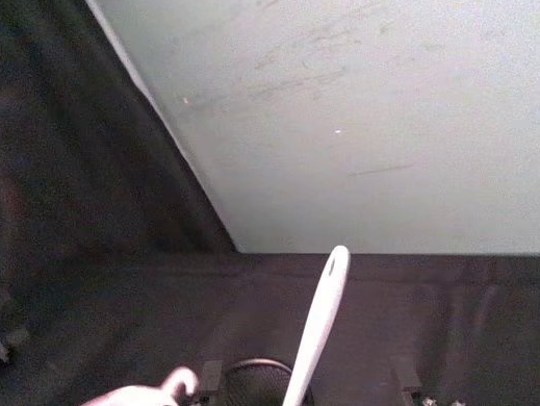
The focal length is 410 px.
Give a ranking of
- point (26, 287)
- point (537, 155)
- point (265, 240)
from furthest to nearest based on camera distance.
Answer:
point (265, 240) → point (26, 287) → point (537, 155)

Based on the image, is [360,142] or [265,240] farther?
[265,240]

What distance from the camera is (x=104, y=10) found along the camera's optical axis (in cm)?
87.3

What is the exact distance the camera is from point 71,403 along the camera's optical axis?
18.23 inches

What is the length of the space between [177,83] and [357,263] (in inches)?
24.37

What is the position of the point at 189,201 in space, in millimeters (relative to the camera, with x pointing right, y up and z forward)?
(-195, 3, 1006)

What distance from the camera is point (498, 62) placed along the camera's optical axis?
0.56 m

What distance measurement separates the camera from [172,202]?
1.01 metres

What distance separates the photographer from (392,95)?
2.166 feet

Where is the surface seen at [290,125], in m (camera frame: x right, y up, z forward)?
(0.041, 0.149, 0.797)

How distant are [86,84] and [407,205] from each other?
706 mm

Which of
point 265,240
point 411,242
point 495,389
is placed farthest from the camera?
point 265,240

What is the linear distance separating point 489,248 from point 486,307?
1.494ft

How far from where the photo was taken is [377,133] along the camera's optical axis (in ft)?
2.34

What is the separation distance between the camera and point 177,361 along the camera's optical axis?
1.474 feet

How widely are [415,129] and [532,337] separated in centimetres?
44.4

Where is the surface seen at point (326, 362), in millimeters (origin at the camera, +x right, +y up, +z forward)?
(50, -143, 359)

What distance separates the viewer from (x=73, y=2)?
84.8cm

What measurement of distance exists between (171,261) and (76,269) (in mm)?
295

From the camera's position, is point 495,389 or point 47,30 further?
point 47,30

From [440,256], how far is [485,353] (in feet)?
0.39

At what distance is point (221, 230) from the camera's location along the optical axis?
1050 mm

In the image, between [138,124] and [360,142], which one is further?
[138,124]
